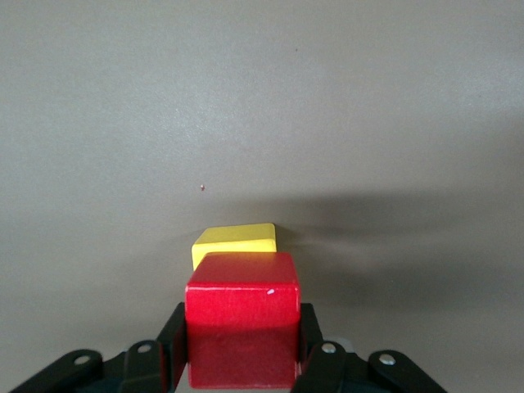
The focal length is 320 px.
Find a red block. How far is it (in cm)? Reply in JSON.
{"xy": [242, 295], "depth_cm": 13.9}
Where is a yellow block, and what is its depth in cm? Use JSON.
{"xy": [254, 237], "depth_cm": 19.6}
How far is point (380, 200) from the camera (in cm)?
22.8
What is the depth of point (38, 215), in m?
0.23
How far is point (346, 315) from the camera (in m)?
0.24
